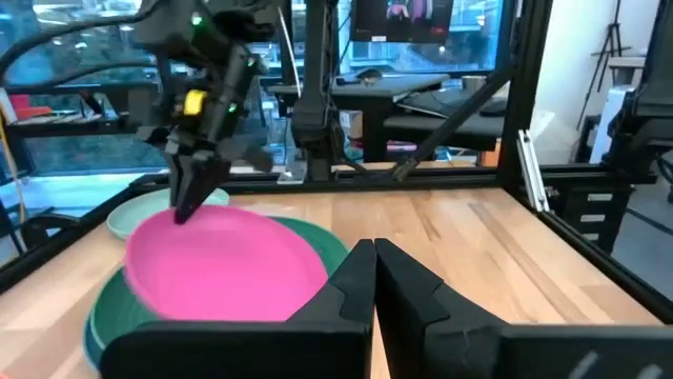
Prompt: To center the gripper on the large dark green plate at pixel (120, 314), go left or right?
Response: left

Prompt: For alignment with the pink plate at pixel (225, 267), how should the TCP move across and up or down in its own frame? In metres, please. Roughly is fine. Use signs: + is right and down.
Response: [-0.13, 0.14]

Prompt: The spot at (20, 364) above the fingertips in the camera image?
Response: no

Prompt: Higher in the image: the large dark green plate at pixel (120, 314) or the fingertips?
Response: the fingertips

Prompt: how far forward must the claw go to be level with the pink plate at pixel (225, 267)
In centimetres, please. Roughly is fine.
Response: 21

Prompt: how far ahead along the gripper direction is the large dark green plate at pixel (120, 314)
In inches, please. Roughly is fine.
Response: 7

